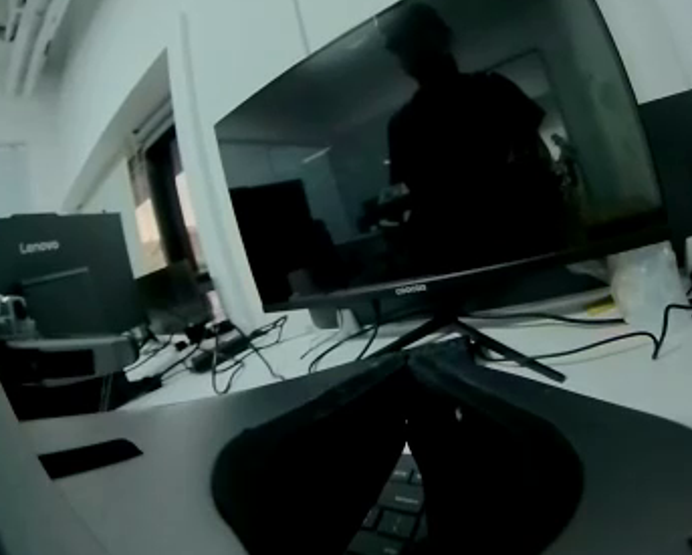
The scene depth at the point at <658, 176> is 191 millimetres.
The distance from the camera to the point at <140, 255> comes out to 1794 millimetres.
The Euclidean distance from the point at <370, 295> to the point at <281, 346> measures 343 millimetres.
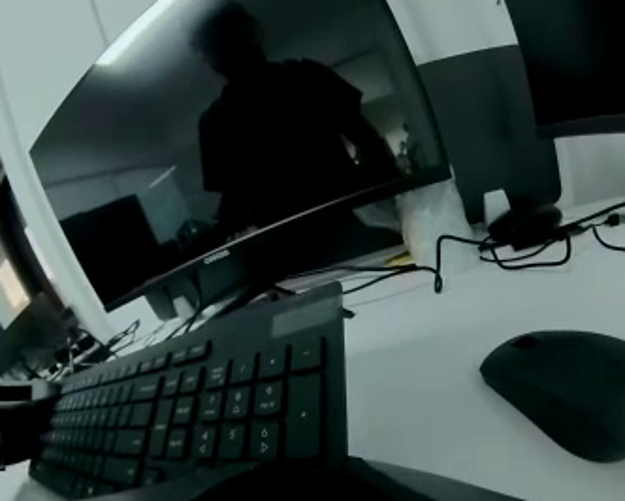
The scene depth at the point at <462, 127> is 373 millimetres.
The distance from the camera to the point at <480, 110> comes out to 361 millimetres.
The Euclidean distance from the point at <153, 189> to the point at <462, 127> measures 438 millimetres.
